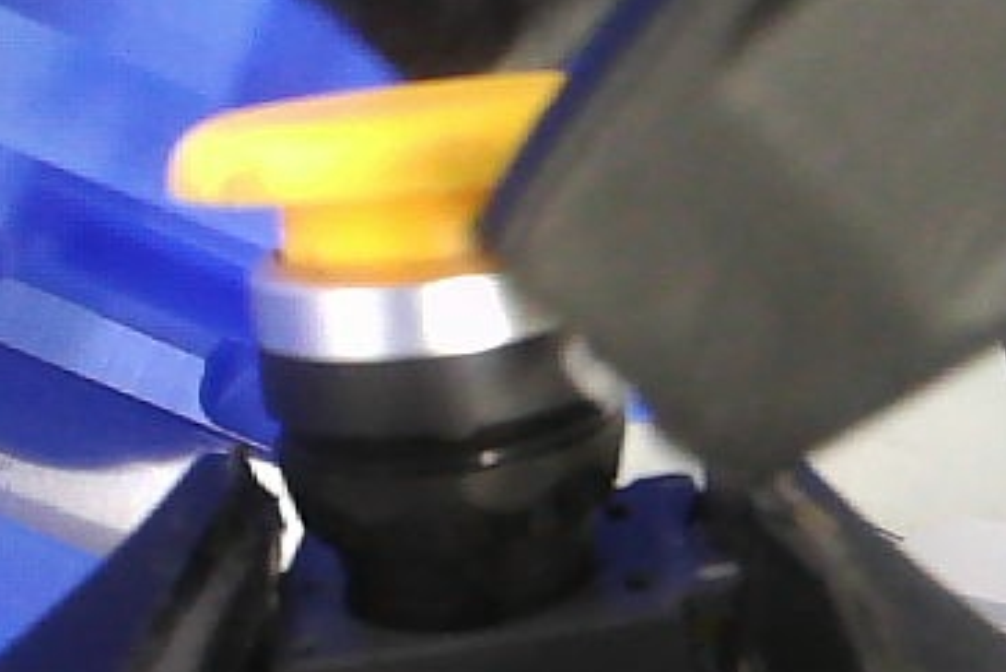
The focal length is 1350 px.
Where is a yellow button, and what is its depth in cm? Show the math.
Pixel: (382, 175)
Edge pixels: (361, 92), (384, 281)
Size in the image = sqrt((384 - 361)^2 + (281 - 92)^2) = 190 px
True size: about 1.3 cm
Depth = focal length * true size / size in the image = 1350 * 1.3 / 190 = 9.2 cm
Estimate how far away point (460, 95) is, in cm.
8.8
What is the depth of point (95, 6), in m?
0.327
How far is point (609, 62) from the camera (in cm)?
6.7
